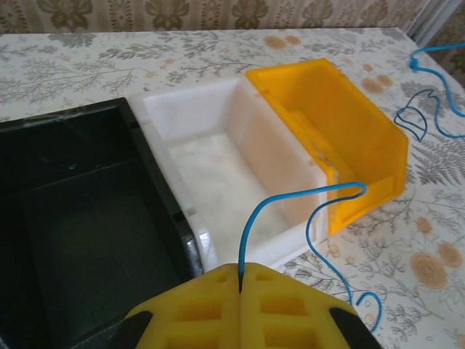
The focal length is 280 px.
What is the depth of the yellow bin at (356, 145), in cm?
30.9
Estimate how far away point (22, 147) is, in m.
0.22
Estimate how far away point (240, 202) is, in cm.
29.6
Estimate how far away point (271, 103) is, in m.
0.28
